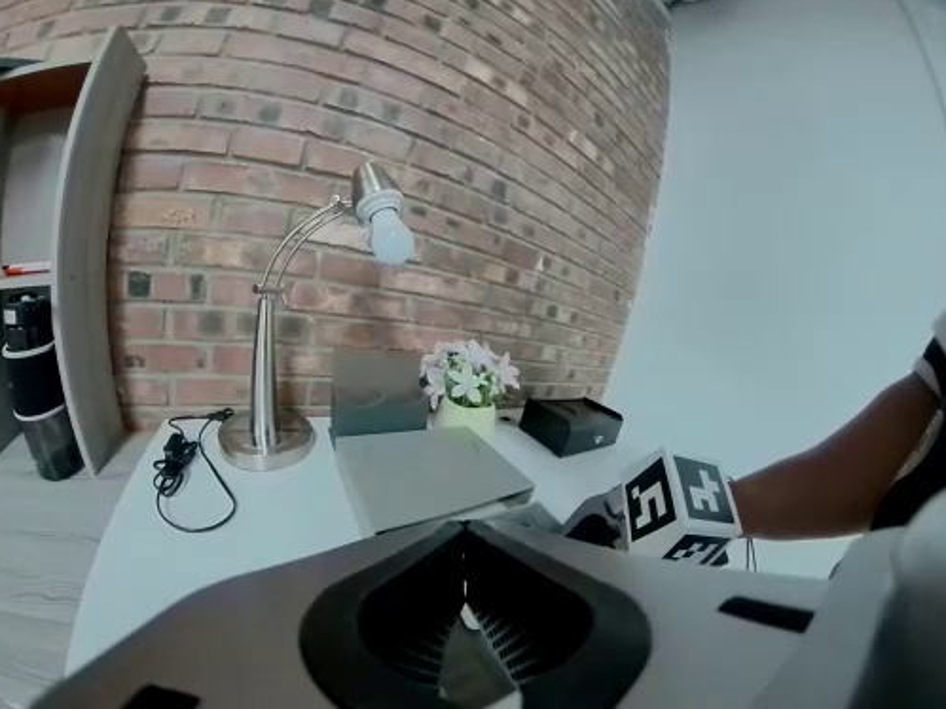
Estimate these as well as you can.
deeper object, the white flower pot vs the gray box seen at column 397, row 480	the white flower pot
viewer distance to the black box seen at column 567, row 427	57.7 centimetres
